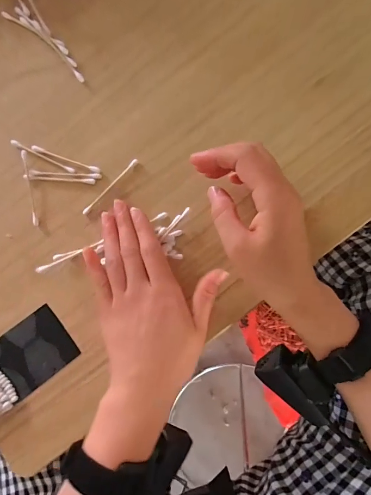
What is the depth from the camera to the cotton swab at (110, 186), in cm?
31.6
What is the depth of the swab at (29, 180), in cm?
32.2
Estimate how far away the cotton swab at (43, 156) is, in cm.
32.2
